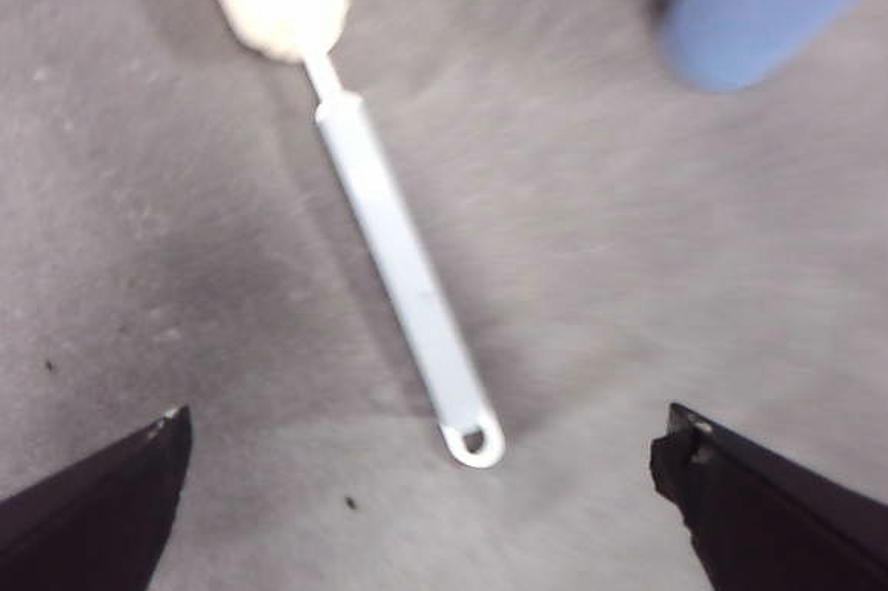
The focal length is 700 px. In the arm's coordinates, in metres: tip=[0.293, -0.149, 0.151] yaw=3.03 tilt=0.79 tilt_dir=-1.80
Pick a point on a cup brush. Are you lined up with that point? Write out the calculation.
Cup brush: at (387, 250)
Going straight down, the gripper lands at: (388, 516)
Offset right in the image ~ -0.003 m
Offset up in the image ~ 0.103 m
Image right, in the arm's axes = (cos(yaw), sin(yaw)) = (cos(3.03), sin(3.03)) = (-0.994, 0.111)
Image up, in the arm's axes = (-sin(yaw), cos(yaw)) = (-0.111, -0.994)
Move = offset right * image right + offset up * image up = -0.003 * (-0.994, 0.111) + 0.103 * (-0.111, -0.994) = (-0.008, -0.103) m
Target = tip + move = (0.293, -0.149) + (-0.008, -0.103) = (0.285, -0.252) m
Length of the move = sqrt((-0.008)**2 + (-0.103)**2) = 0.103 m
Lined up (within 0.02 m)? 0.103 >= 0.02, so no
